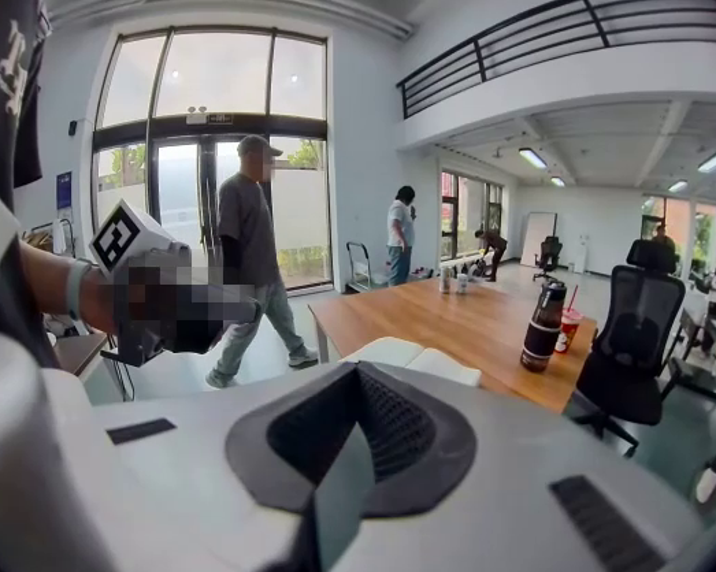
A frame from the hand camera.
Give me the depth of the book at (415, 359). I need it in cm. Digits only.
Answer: 54.8
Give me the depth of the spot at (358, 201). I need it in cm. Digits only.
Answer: 307.5
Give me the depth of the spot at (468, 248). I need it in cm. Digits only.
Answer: 539.4
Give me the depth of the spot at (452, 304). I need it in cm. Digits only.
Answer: 97.1
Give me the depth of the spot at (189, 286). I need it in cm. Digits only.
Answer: 15.8
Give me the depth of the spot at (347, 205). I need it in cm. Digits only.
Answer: 301.4
